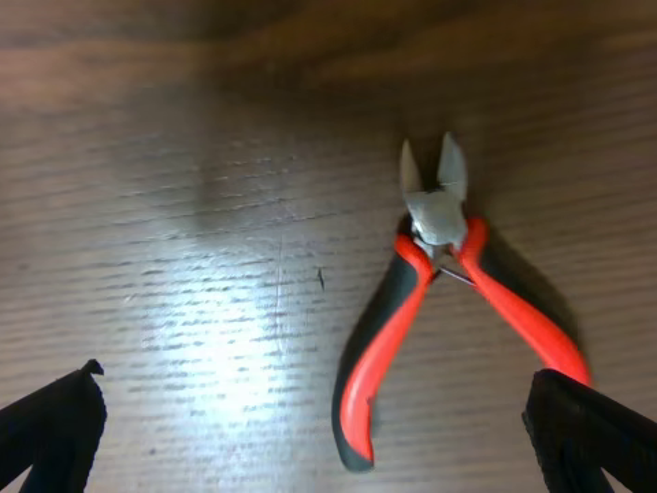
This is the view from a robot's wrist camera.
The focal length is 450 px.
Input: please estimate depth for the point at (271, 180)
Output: Its depth is about 126 mm.
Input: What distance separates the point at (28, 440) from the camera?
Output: Roughly 70 mm from the viewpoint.
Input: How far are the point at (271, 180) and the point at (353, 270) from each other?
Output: The distance is about 37 mm.
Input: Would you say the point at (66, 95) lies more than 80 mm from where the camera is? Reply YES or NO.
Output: YES
